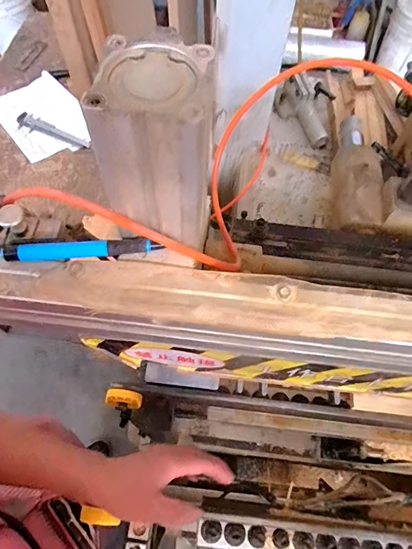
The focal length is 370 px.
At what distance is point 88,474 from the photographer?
15.23 inches

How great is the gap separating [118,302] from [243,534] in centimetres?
42.0

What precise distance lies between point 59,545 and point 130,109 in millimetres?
485

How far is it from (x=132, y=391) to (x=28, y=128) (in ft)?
3.186

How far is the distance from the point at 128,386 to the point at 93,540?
0.182 metres

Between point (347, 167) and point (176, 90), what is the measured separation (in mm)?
504

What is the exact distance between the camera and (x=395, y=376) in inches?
13.85

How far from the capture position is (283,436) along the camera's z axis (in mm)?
852

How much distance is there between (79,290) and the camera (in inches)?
10.78

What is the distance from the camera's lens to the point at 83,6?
1.109 feet

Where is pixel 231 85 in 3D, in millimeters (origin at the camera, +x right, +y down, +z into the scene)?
(48, -359, 717)

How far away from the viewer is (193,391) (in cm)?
49.3

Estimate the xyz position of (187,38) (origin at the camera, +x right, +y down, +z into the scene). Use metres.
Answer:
(-0.043, -0.538, 0.862)

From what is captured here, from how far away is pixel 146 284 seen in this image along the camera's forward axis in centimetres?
28.1

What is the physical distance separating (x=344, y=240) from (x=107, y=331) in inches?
15.32

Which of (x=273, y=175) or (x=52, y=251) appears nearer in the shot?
(x=52, y=251)

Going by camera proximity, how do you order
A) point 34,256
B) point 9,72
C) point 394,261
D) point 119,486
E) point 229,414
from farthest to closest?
point 9,72, point 229,414, point 394,261, point 119,486, point 34,256

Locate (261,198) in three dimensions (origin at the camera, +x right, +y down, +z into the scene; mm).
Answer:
(117, -159, 781)

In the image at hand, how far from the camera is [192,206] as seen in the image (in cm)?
25.7

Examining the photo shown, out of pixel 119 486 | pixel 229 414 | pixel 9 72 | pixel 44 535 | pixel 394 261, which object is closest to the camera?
pixel 119 486

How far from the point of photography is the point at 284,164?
2.737ft

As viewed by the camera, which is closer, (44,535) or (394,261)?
(44,535)

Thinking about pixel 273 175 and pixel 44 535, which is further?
pixel 273 175
